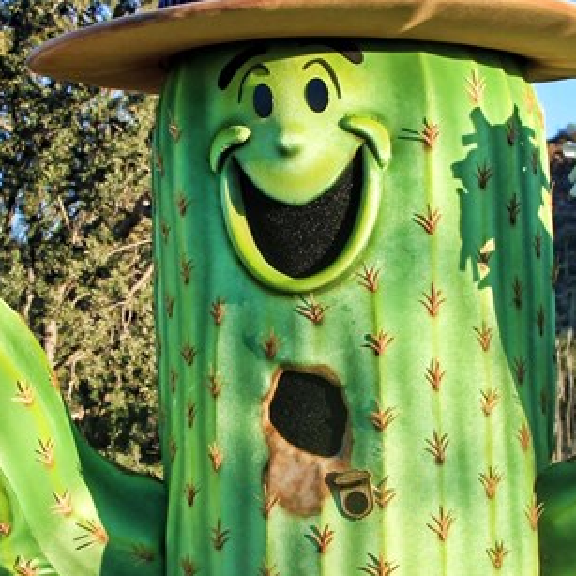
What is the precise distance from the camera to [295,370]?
2518 millimetres

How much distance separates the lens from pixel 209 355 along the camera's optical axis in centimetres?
257

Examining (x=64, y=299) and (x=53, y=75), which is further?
(x=64, y=299)

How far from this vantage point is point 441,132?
2.53 meters

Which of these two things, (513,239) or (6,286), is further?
(6,286)

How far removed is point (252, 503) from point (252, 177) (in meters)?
0.54

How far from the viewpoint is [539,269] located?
105 inches

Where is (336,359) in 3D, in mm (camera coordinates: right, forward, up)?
(80, 2492, -117)

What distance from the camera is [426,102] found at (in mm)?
2535

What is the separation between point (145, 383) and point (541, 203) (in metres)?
4.67

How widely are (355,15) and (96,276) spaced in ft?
16.1

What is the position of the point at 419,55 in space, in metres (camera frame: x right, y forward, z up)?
(0.22, 2.57, 0.40)

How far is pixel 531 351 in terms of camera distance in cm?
263

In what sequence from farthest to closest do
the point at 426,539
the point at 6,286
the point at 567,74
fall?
the point at 6,286 > the point at 567,74 > the point at 426,539

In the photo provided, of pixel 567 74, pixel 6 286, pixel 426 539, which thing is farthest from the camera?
pixel 6 286

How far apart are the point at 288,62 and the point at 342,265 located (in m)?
0.36

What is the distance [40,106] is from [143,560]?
4516 mm

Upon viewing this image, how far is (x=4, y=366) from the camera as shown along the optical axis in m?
2.64

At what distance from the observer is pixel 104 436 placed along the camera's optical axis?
7.15 metres

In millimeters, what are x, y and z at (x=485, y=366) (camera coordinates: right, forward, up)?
(331, 2535, -133)

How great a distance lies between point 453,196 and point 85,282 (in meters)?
4.89

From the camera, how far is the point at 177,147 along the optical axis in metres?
2.66

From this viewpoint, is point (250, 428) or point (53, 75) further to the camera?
point (53, 75)
